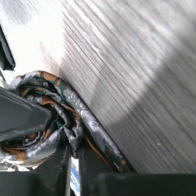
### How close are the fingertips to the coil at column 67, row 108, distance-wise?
4 cm away.

